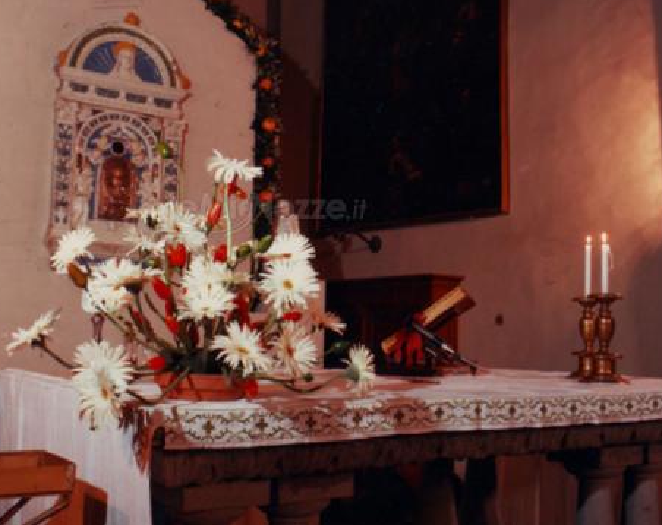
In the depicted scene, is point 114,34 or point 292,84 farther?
point 292,84

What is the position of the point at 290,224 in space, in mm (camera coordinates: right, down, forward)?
(-236, -222, 5118)

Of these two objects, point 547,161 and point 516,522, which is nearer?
point 516,522

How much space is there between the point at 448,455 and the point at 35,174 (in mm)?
3195

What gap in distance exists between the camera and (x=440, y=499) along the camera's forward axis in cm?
316

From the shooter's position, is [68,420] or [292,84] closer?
[68,420]

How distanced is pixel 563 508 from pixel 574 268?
2332 millimetres

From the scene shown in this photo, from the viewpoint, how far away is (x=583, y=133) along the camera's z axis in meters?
5.66

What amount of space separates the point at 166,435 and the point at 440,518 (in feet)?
5.11

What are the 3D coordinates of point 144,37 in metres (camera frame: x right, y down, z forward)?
(-1.11, -1.35, 5.13)

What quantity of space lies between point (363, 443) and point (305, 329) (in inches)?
12.9

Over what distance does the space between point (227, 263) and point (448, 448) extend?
0.80m

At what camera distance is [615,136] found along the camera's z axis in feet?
17.9

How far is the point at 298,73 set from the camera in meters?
8.34

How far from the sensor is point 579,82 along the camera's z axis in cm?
571

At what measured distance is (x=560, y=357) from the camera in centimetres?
567

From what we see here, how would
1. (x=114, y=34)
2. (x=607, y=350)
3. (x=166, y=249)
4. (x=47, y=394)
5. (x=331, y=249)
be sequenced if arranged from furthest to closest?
1. (x=331, y=249)
2. (x=114, y=34)
3. (x=607, y=350)
4. (x=47, y=394)
5. (x=166, y=249)

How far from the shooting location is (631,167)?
5.32m

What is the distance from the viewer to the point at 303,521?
2.25 meters

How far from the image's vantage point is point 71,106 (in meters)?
4.88

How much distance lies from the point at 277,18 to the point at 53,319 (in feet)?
22.3

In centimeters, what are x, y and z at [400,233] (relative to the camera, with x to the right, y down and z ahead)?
(54, -23, 699)

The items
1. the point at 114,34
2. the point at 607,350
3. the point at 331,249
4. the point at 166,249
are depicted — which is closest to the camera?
the point at 166,249
